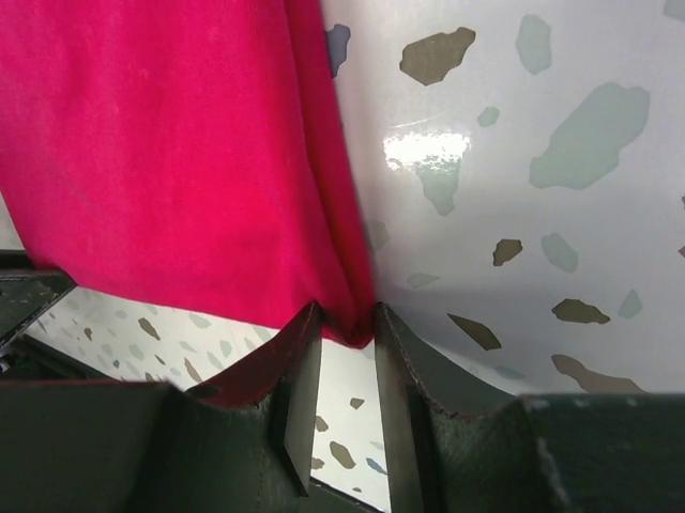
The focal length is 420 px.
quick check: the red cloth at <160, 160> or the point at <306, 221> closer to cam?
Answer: point at <306, 221>
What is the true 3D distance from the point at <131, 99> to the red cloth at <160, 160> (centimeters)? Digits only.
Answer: 2.2
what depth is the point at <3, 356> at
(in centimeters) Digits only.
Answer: 44.9
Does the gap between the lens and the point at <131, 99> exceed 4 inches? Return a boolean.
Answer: True
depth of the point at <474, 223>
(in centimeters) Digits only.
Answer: 11.6
